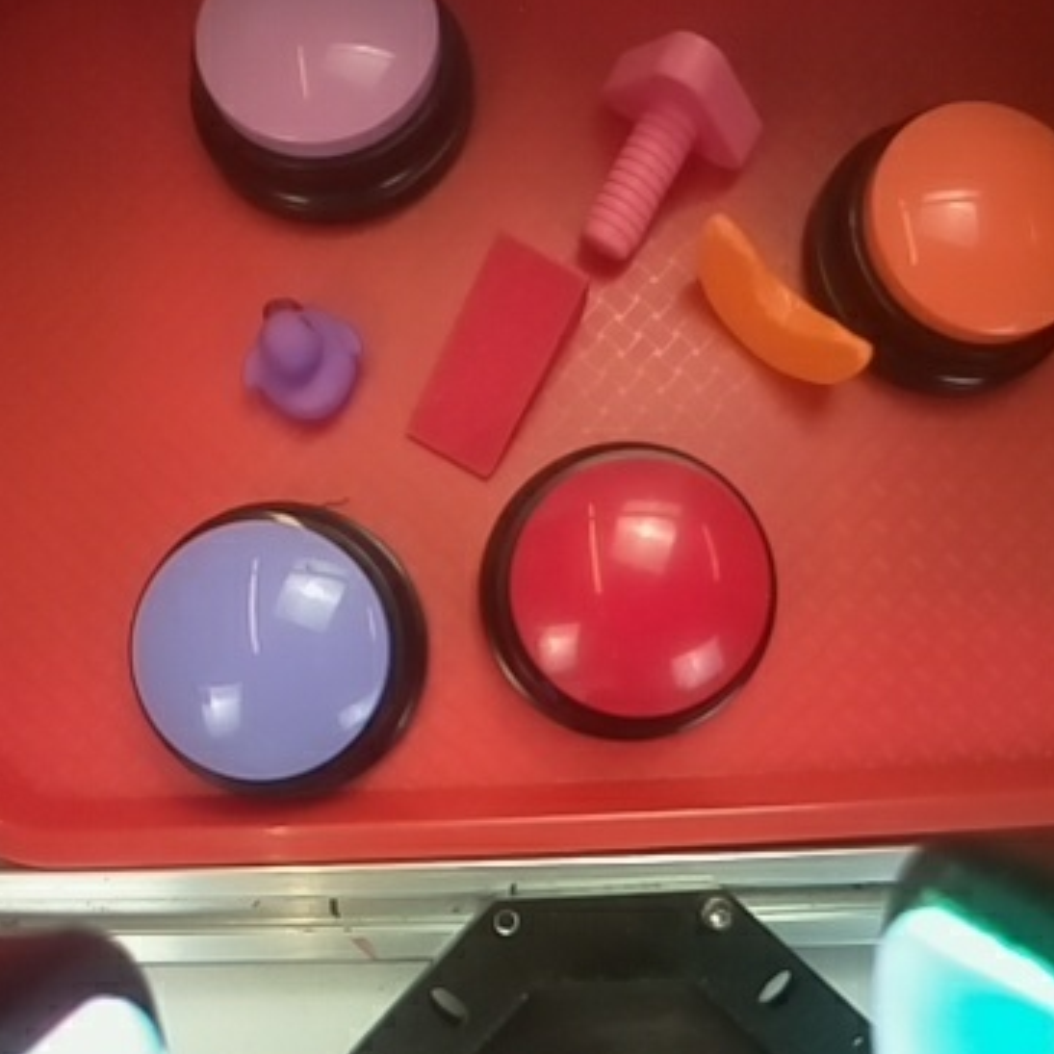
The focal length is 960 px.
Q: how wide would u say the red button is
(in centimetres) Return JSON.
A: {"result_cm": 8}
Q: Estimate how far the red button at (630, 587) lies from the tray at (1043, 694) in the physical scene. (in centimetres) Return JSON.
A: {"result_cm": 14}
